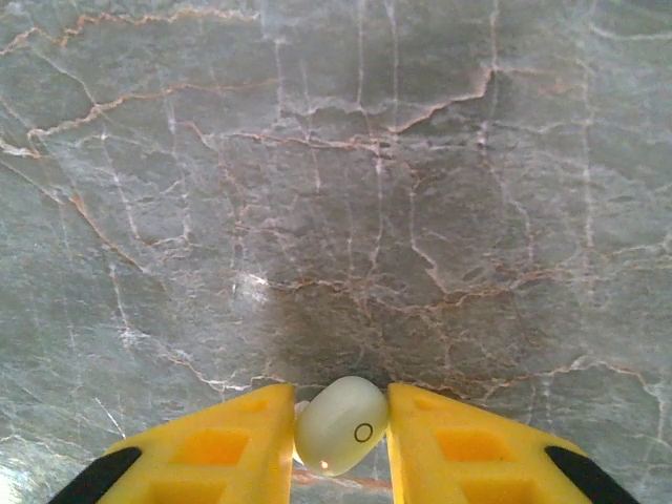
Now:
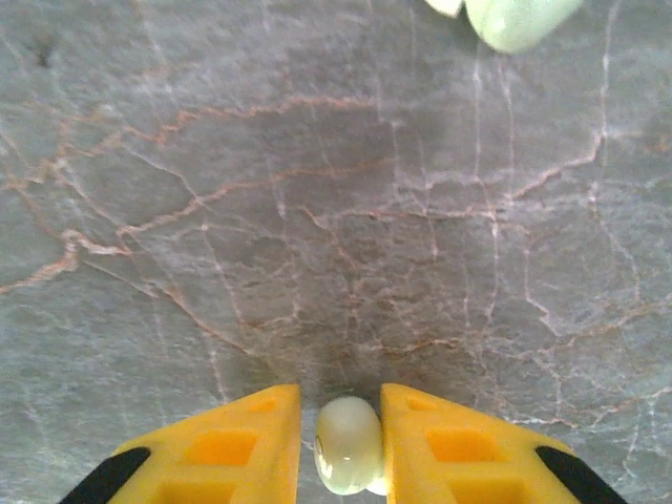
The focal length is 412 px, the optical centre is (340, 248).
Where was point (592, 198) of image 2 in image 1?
[482, 141]
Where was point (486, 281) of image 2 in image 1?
[370, 222]
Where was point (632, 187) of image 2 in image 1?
[525, 131]
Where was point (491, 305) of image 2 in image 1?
[376, 249]
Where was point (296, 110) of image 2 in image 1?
[184, 21]
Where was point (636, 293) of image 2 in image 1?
[530, 254]
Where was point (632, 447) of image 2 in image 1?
hidden
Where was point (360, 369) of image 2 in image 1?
[246, 301]
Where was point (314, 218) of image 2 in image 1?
[202, 137]
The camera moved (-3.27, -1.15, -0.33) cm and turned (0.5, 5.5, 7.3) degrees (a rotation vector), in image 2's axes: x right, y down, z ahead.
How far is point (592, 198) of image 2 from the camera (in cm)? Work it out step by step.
Same point in image 1: (482, 141)
Lens distortion: small
Without the rotation = (482, 141) rotated by (-0.5, -5.5, -7.3) degrees = (425, 133)
Shift in x = 425 - 592 = -167 px
Pixels from centre = 425 - 340 = 85 px
Depth = (focal length × move right - pixels from centre × move ahead) / shift = (412 × (-3.27) - 85 × (-0.33)) / (-167) = (-1347.24 - (-28.05)) / (-167) = -1319.19 / (-167) = 7.9 cm
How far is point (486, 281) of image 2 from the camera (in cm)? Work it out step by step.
Same point in image 1: (370, 222)
Lens distortion: small
Without the rotation = (370, 222) rotated by (-0.5, -5.5, -7.3) degrees = (327, 225)
Shift in x = 327 - 486 = -159 px
Pixels from centre = 327 - 340 = -13 px
Depth = (focal length × move right - pixels from centre × move ahead) / shift = (412 × (-3.27) - (-13) × (-0.33)) / (-159) = (-1347.24 - 4.29) / (-159) = -1351.53 / (-159) = 8.5 cm
